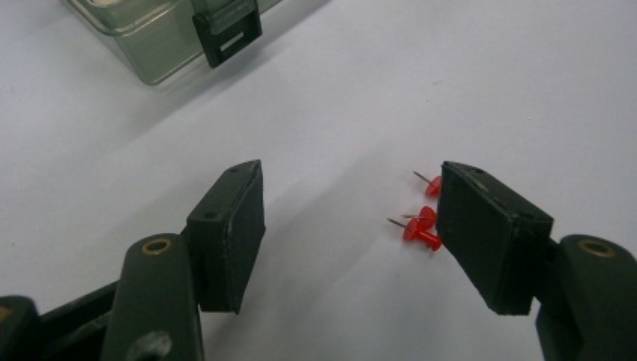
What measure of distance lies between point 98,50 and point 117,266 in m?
0.091

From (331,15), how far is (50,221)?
14.5cm

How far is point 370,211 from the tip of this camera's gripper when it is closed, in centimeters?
2.0

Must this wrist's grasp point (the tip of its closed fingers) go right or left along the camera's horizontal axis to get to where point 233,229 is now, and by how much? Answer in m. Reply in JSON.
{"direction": "left", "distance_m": 0.028}

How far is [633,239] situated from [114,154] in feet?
0.715

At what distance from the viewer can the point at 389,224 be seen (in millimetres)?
128

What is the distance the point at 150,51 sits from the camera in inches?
4.56

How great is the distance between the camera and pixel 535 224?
0.065m

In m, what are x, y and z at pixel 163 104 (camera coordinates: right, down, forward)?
(-0.063, -0.031, 0.132)

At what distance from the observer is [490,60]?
163 mm

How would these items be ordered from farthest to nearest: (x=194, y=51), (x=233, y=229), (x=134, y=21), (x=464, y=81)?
(x=464, y=81) > (x=194, y=51) > (x=134, y=21) > (x=233, y=229)

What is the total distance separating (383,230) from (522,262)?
6.3cm

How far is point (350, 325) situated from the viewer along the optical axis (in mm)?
115

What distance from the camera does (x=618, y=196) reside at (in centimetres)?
14.7

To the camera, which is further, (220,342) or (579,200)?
(579,200)

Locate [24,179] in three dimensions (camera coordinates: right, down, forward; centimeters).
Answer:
(-10.5, 0.0, 11.6)

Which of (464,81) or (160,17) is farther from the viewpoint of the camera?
(464,81)

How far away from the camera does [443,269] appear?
0.125m

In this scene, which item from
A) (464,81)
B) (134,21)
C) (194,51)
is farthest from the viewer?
(464,81)

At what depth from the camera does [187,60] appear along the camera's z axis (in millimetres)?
133

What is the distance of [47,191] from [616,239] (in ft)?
0.749

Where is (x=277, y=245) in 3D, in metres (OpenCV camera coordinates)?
(-0.015, 0.024, 0.120)

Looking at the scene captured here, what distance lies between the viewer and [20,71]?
0.129 m

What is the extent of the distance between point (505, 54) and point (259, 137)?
5.21 inches

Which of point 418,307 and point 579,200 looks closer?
point 418,307

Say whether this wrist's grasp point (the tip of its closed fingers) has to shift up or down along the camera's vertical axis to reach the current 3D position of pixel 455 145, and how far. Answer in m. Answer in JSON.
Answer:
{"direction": "up", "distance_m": 0.023}

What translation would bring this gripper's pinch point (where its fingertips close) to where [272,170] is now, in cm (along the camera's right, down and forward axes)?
(-2.8, -1.1, 1.6)
